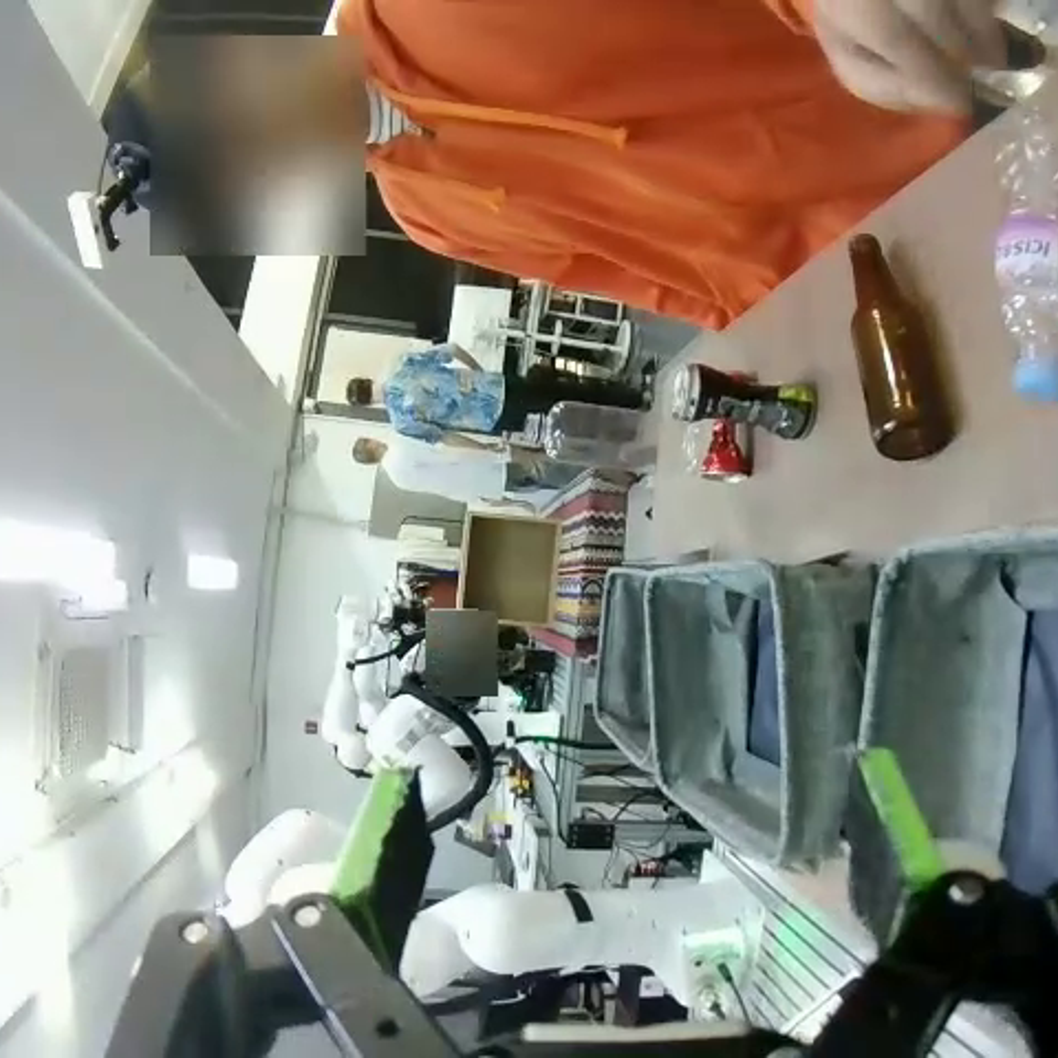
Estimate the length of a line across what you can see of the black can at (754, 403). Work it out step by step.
Real size ≈ 13.6 cm
Edges: (673, 389), (816, 415)
Size in pixels = sqrt((816 - 673)^2 + (415 - 389)^2) = 145 px
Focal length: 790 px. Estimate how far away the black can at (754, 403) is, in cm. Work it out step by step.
Distance = focal length * real size / size in pixels = 790 * 13.6 / 145 = 74.1 cm
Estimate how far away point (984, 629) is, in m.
0.430
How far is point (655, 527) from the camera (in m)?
1.218
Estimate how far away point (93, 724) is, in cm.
270.5
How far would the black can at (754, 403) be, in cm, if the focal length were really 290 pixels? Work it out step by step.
Distance = focal length * real size / size in pixels = 290 * 13.6 / 145 = 27.2 cm
